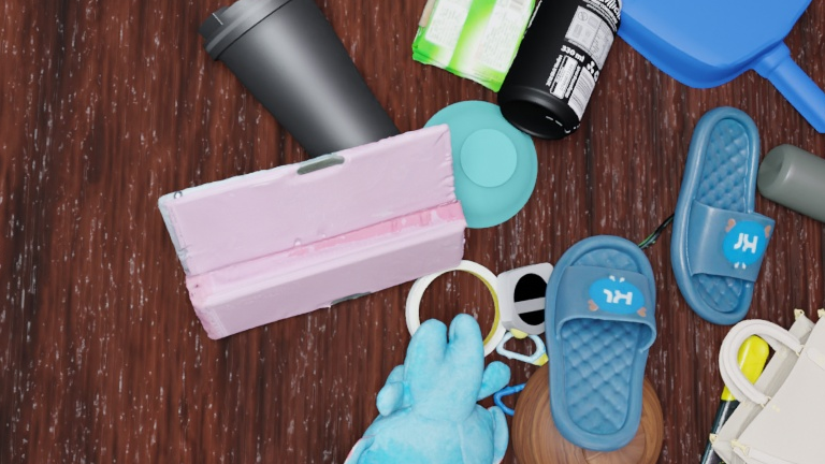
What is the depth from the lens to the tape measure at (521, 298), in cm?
91.2
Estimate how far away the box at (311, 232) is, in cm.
80.6
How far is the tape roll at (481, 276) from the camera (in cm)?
90.4
